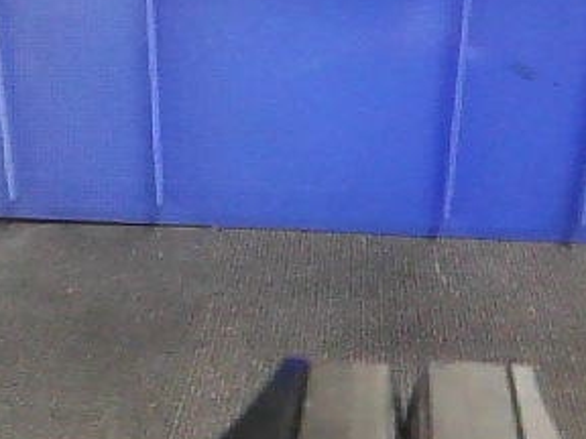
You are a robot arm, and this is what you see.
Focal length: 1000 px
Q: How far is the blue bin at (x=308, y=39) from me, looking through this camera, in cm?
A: 43.8
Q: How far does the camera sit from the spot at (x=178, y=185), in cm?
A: 47.1
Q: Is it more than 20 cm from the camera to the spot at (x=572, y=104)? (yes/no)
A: yes
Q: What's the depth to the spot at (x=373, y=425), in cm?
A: 9.8
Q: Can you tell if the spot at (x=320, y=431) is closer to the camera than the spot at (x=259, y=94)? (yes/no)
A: yes
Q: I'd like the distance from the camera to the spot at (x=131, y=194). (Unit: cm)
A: 47.3
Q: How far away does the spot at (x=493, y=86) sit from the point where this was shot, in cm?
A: 45.1
